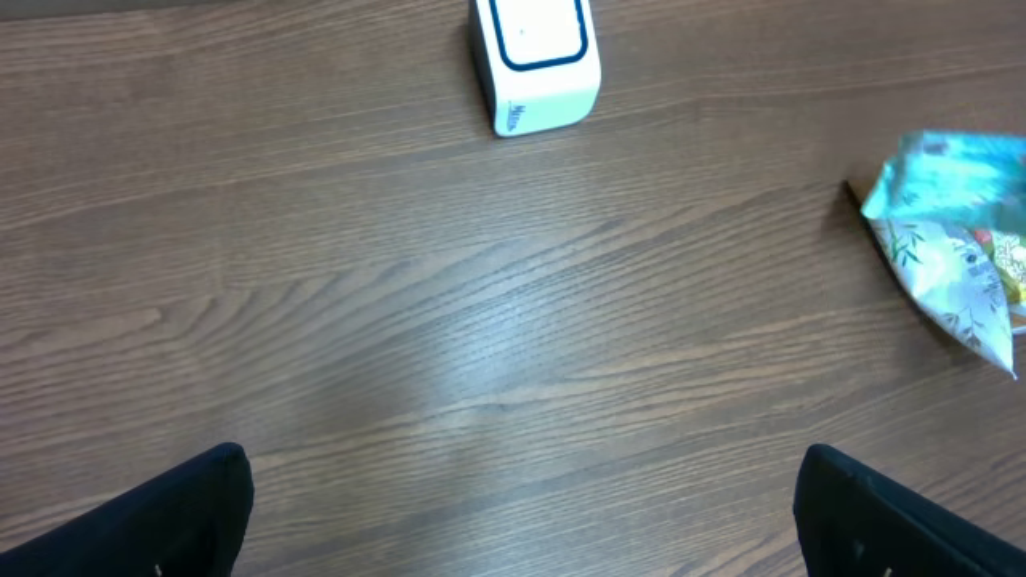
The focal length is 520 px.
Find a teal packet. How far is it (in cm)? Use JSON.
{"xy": [953, 178], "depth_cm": 39.8}
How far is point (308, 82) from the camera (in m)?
0.440
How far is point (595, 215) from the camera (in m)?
0.454
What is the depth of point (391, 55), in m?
0.457
